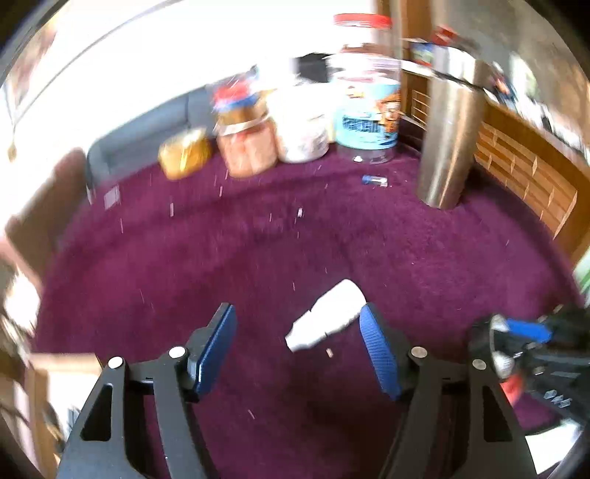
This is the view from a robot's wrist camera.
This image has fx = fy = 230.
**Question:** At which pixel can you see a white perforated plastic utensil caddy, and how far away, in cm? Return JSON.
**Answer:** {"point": null, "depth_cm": null}

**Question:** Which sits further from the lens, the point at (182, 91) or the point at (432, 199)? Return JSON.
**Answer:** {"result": "point at (182, 91)"}

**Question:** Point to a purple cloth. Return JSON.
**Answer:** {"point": [258, 258]}

